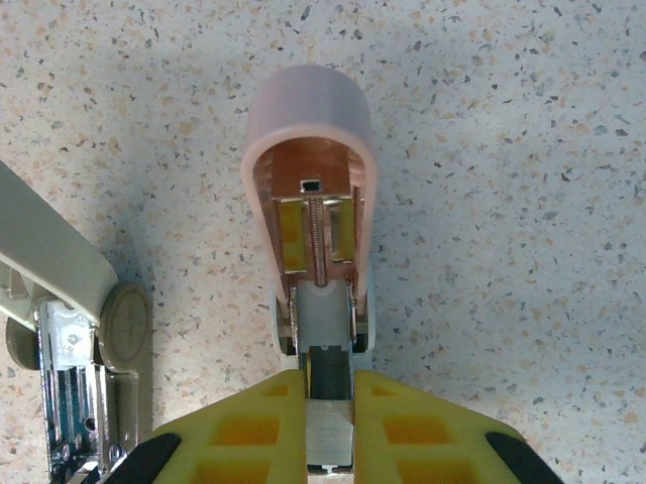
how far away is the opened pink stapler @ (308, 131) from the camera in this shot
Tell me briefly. Approximately 5.9 centimeters.
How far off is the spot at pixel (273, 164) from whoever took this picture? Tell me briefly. I'd estimate 7.4 centimeters.
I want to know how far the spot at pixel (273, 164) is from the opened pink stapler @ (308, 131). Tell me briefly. Approximately 1.6 centimeters.
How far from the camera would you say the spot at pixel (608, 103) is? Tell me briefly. 12.3 centimeters from the camera.
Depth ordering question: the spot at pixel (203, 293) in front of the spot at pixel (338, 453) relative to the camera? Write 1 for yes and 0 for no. 0
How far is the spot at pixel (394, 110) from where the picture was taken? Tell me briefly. Roughly 12.4 centimeters.
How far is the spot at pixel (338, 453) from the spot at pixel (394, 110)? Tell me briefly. I'd say 9.9 centimeters.
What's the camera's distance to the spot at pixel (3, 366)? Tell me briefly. Estimated at 12.8 centimeters.
